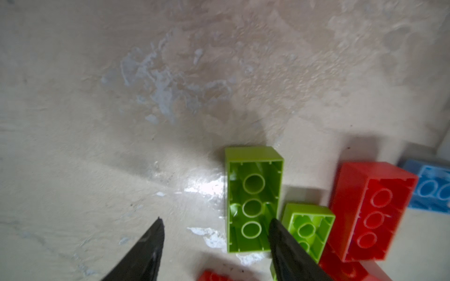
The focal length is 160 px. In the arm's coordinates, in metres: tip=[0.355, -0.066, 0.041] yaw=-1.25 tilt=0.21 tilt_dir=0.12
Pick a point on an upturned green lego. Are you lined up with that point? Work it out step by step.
Upturned green lego: pixel (253, 199)
Going straight down, the gripper lands at: (213, 197)
Error right in the image ≈ 0.024 m
Error up in the image ≈ 0.014 m
Image right, in the arm's axes = (cos(yaw), sin(yaw)) = (cos(-1.25), sin(-1.25)) = (0.315, -0.949)
Image up, in the arm's axes = (-sin(yaw), cos(yaw)) = (0.949, 0.315)
Move = error right × image right + error up × image up = 0.024 × (0.315, -0.949) + 0.014 × (0.949, 0.315) = (0.021, -0.018) m
Goal = tip + move = (0.355, -0.066) + (0.021, -0.018) = (0.376, -0.084) m
Length of the move = √(0.021² + (-0.018)²) = 0.028 m
Lined up (within 0.02 m)? 0.028 ≥ 0.02, so no
